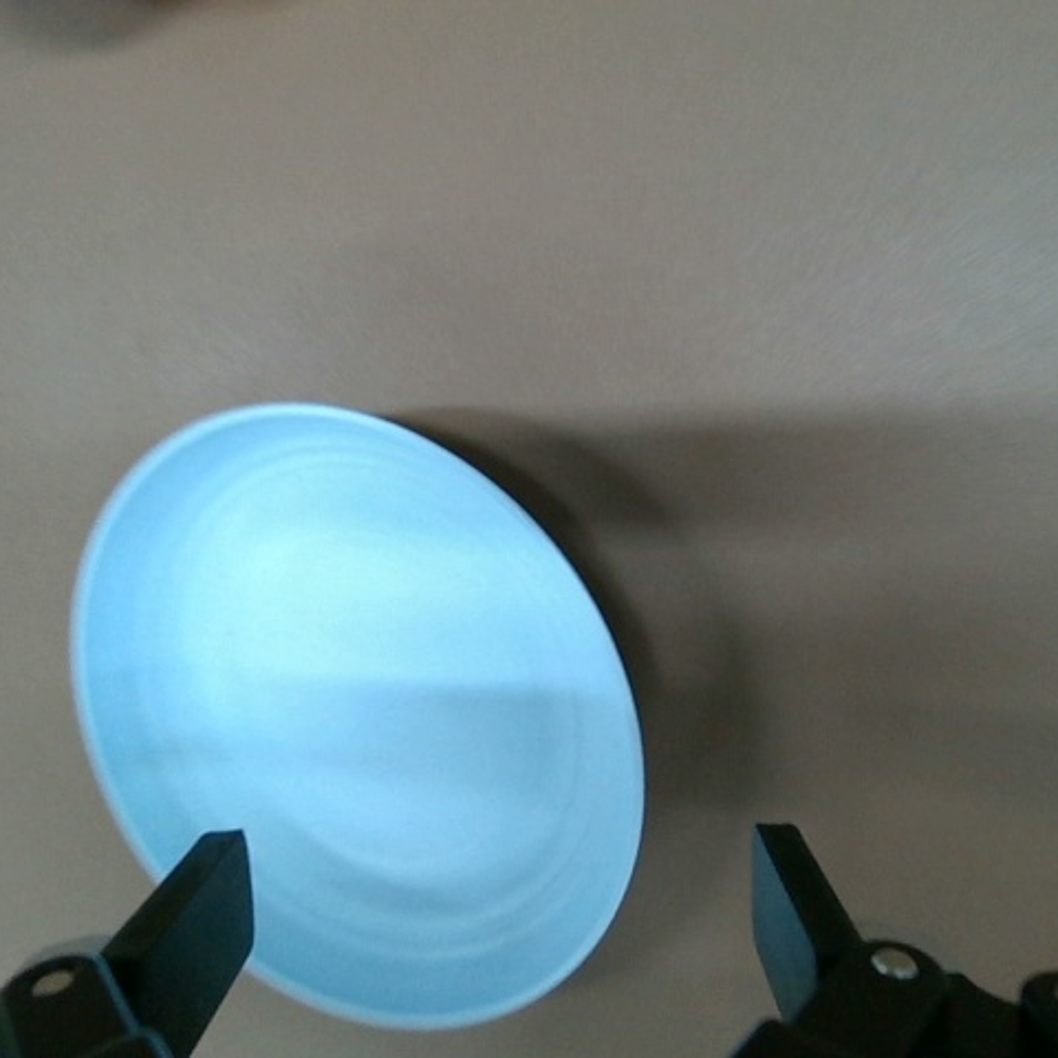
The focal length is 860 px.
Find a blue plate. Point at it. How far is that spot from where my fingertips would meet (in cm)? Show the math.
Where the fingertips would meet: at (502, 843), depth ≈ 16.4 cm
Blue plate: at (344, 660), depth ≈ 27.6 cm
Forward = object depth - fingertip depth = 27.6 - 16.4 = 11.2 cm
Right of the fingertips ≈ -5.8 cm
Down from the fingertips ≈ -1.8 cm
Distance = √(forward² + right² + down²) = √(11.2² + (-5.8)² + (-1.8)²) = 12.7 cm
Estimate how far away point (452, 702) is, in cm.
26.4
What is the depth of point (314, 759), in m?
0.286
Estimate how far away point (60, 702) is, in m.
0.330
